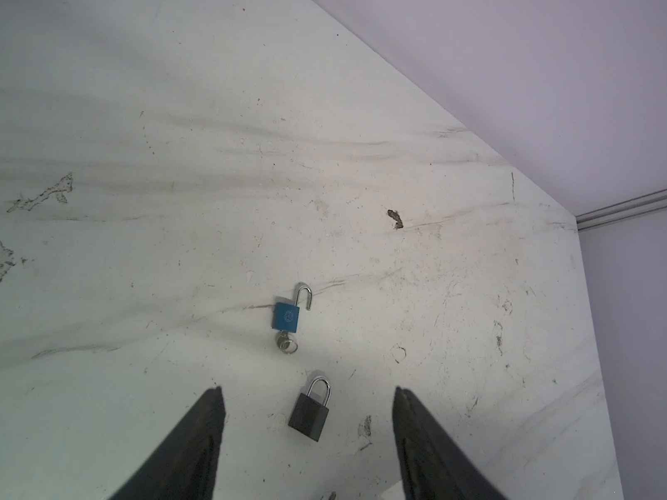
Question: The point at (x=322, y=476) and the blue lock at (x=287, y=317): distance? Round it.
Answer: approximately 0.14 m

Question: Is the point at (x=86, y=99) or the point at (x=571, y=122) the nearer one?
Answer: the point at (x=86, y=99)

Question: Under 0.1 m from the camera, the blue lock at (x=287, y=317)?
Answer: nope

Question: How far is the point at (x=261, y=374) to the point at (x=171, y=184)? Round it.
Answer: approximately 0.19 m

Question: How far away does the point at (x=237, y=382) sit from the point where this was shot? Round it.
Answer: approximately 0.25 m

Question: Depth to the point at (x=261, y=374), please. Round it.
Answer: approximately 0.26 m

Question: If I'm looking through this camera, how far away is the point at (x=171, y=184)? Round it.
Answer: approximately 0.25 m

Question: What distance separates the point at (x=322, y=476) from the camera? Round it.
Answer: approximately 0.27 m

